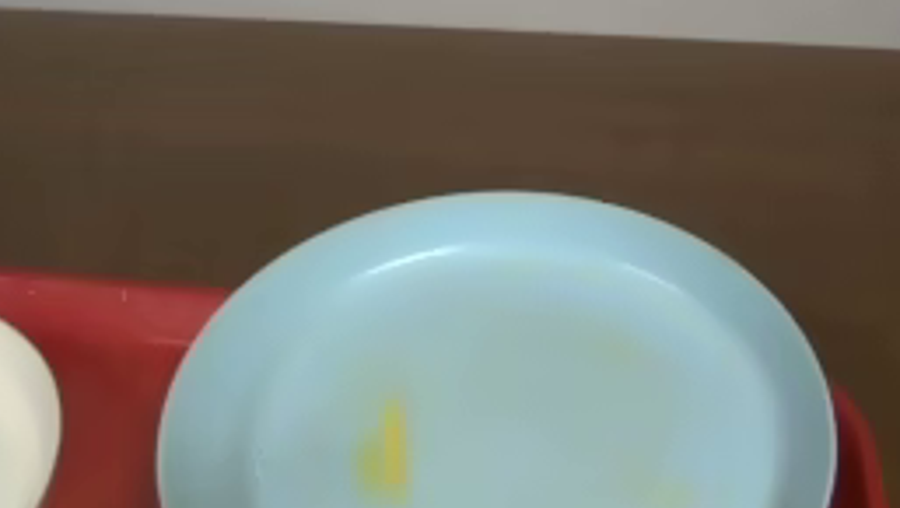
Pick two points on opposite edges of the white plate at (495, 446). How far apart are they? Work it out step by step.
Physical span ≈ 18.3 cm
Edges: (159, 453), (831, 453)
Span in pixels = 831 - 159 = 672 px
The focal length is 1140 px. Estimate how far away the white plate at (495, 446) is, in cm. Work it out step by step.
Distance = focal length · physical span / span in pixels = 1140 · 18.3 / 672 = 31.0 cm
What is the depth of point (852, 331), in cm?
39.5
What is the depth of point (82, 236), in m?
0.455
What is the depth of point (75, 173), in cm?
49.9
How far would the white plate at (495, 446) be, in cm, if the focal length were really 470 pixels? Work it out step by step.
Distance = focal length · physical span / span in pixels = 470 · 18.3 / 672 = 12.8 cm
